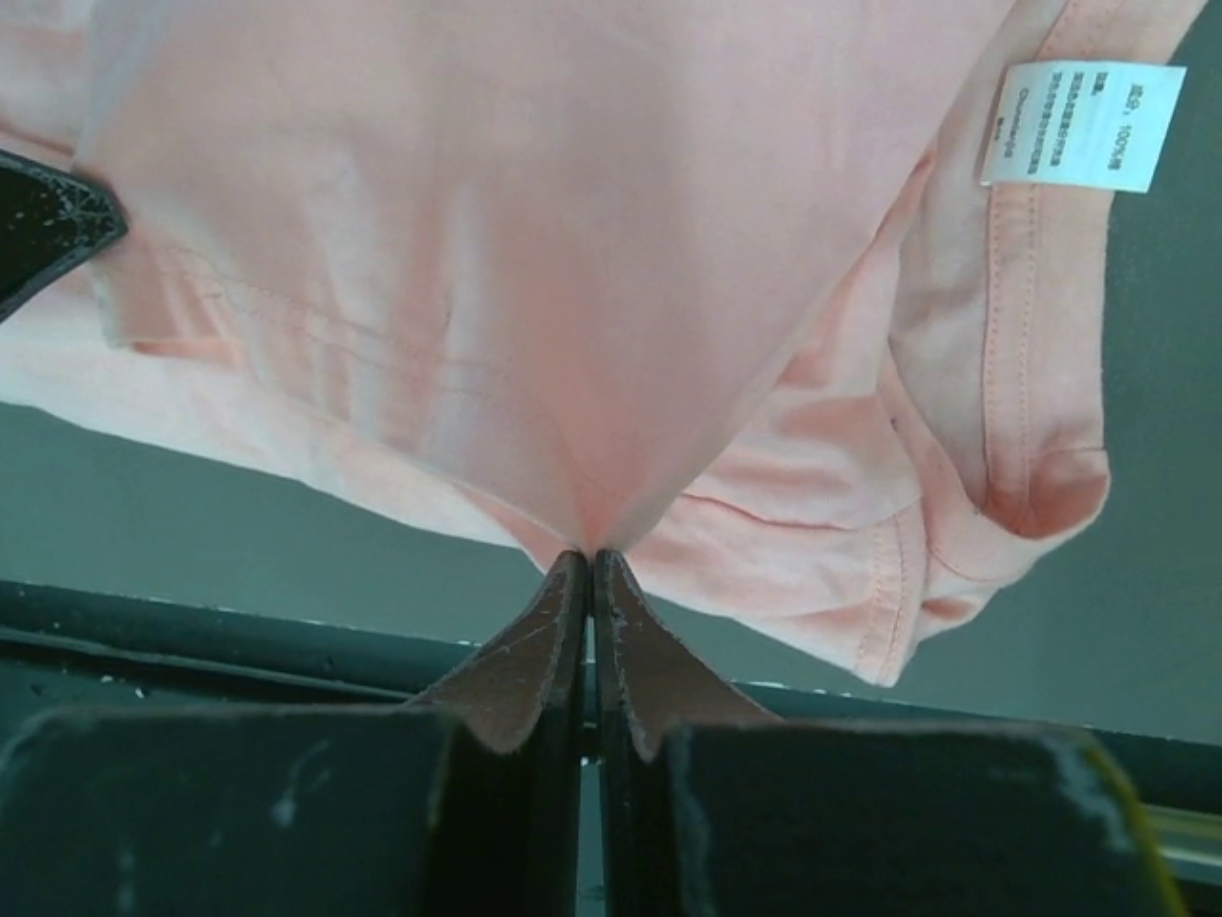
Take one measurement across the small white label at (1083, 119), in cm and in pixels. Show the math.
Real size ≈ 2.5 cm
Edge pixels: (1080, 187), (1086, 61)
Size in the image = √((1086 - 1080)² + (187 - 61)²) = 126 px
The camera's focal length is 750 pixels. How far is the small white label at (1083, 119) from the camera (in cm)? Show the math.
Distance = focal length · real size / size in the image = 750 · 2.5 / 126 = 14.9 cm
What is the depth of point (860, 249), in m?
0.173
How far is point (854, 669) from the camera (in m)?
0.210
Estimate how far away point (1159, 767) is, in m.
0.223
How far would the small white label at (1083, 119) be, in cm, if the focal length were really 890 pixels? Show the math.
Distance = focal length · real size / size in the image = 890 · 2.5 / 126 = 17.7 cm
